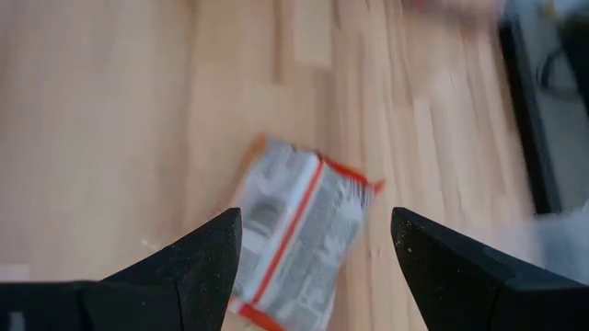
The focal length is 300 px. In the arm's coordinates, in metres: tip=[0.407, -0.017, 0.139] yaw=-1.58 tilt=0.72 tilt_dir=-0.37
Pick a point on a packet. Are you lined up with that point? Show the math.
Packet: at (304, 198)
Where the gripper would land if lowered vertically: (259, 238)
Error right in the image ≈ 0.032 m
Error up in the image ≈ 0.030 m
Image right, in the arm's axes = (cos(yaw), sin(yaw)) = (cos(-1.58), sin(-1.58)) = (-0.009, -1.000)
Image up, in the arm's axes = (-sin(yaw), cos(yaw)) = (1.000, -0.009)
Move = error right * image right + error up * image up = 0.032 * (-0.009, -1.000) + 0.030 * (1.000, -0.009) = (0.030, -0.032) m
Target = tip + move = (0.407, -0.017) + (0.030, -0.032) = (0.437, -0.049) m
Distance to move = sqrt(0.030^2 + (-0.032)^2) = 0.044 m
Lined up (within 0.02 m)? 0.044 >= 0.02, so no
